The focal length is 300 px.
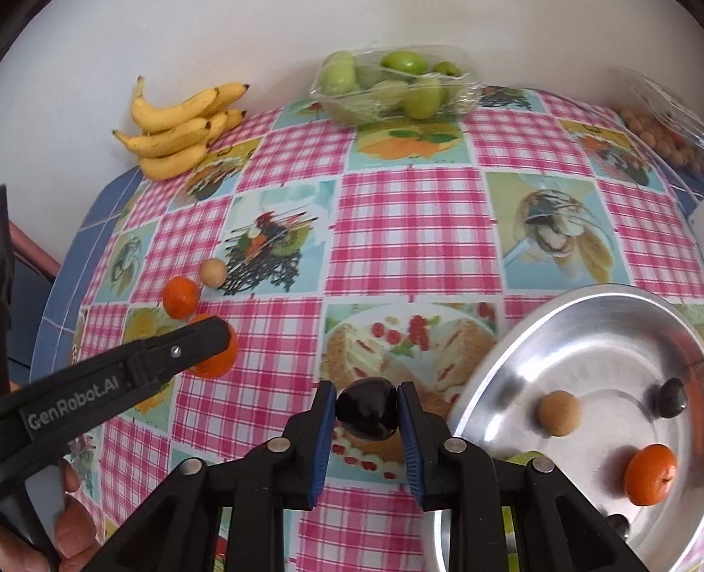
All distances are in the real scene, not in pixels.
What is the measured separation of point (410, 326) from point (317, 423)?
0.355 feet

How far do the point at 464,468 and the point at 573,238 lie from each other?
0.206 meters

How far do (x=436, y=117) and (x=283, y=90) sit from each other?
0.795 ft

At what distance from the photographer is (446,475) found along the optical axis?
6.6cm

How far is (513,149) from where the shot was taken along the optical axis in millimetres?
234

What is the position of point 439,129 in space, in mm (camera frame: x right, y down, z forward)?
(89, -168, 271)

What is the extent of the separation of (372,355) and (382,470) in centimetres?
7.2

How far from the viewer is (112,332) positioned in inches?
10.36

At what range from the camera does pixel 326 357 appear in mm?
188

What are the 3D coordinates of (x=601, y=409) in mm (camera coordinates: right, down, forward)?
(158, 74, 123)

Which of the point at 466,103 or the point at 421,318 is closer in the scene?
the point at 421,318

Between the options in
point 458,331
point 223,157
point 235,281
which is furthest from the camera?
point 223,157

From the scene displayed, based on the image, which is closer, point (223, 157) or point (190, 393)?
point (190, 393)

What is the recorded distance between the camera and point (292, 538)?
0.133 m

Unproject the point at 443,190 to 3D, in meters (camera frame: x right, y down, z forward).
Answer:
(0.075, -0.081, 0.228)

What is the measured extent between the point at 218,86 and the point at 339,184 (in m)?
0.313

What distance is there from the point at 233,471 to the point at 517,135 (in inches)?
13.58

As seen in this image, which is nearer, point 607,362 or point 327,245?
point 607,362

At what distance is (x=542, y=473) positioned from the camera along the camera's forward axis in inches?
2.16

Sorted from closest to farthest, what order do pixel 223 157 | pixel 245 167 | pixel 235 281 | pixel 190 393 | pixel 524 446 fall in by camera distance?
pixel 524 446 → pixel 190 393 → pixel 235 281 → pixel 245 167 → pixel 223 157

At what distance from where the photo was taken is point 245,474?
0.060 m

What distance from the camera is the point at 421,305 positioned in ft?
0.616

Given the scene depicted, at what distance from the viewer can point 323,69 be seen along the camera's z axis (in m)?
0.267
